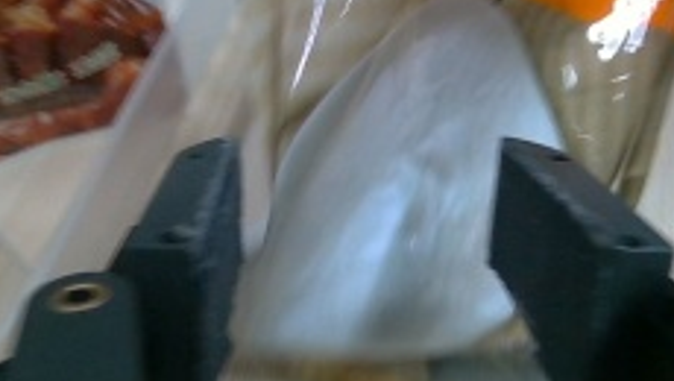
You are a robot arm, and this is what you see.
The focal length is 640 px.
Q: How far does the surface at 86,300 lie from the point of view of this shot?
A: Close to 7.0 cm.
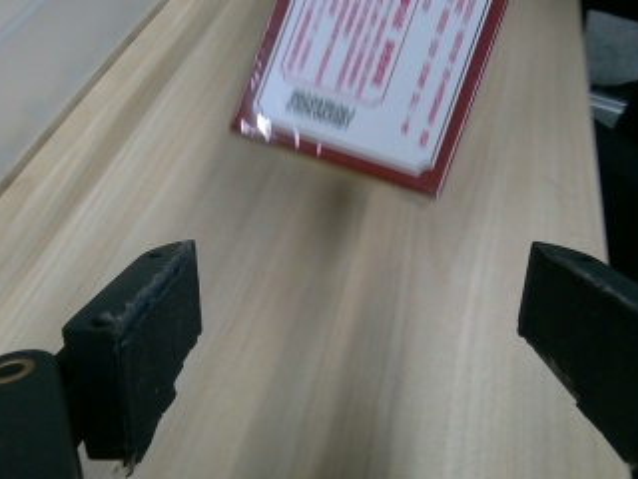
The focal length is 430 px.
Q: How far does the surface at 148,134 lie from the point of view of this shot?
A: Close to 19.1 cm.
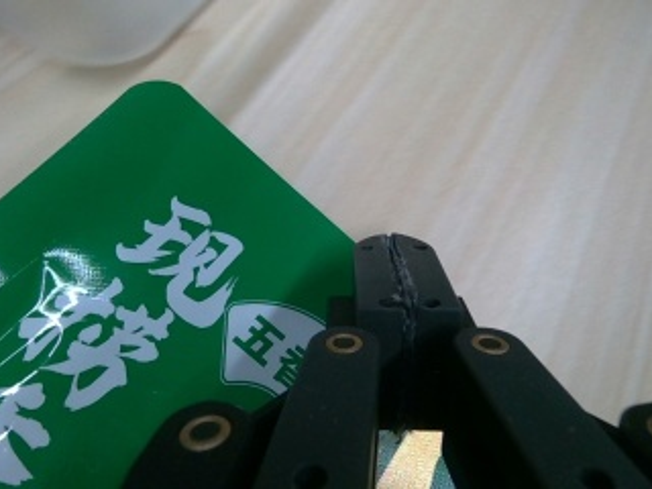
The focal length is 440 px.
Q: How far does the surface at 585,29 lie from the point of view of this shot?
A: Close to 16.0 cm.
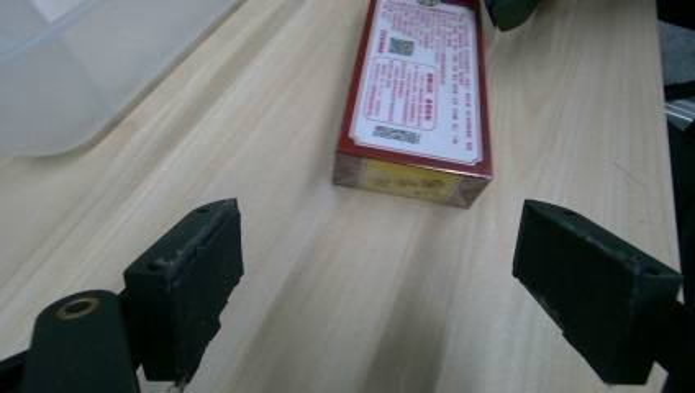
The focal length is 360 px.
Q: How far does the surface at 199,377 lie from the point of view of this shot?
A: Close to 11.1 cm.
